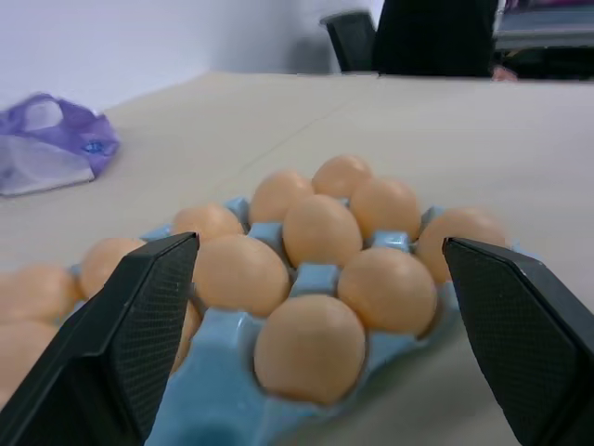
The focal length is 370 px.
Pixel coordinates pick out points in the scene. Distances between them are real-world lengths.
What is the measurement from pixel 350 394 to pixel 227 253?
0.257 feet

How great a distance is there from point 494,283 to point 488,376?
0.020m

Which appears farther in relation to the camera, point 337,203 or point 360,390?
point 337,203

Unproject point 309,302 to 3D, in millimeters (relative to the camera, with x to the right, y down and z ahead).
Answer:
(6, 31, 143)

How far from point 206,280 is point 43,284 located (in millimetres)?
80

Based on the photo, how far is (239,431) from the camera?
0.416 feet

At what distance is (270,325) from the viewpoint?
0.143 m

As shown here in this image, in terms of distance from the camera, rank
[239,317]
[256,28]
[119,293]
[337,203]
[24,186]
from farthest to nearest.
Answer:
[256,28] → [24,186] → [337,203] → [239,317] → [119,293]

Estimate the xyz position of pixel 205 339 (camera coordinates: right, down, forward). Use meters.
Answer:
(-0.035, 0.046, 0.144)

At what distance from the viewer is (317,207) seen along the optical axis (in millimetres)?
194

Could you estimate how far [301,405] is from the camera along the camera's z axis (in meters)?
0.129

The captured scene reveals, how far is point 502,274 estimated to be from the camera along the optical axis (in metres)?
0.075

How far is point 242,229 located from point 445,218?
116mm

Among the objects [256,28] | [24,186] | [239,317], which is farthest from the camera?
[256,28]

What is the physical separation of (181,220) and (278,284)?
71 mm

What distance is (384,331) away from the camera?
146 mm

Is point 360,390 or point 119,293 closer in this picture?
point 119,293

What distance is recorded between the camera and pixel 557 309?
0.062 metres

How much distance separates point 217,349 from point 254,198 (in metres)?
0.108

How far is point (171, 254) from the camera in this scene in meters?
0.083

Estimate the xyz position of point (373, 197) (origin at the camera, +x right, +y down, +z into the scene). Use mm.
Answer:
(46, -15, 211)

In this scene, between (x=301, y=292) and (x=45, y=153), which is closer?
(x=301, y=292)

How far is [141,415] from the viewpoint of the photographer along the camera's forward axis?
65mm
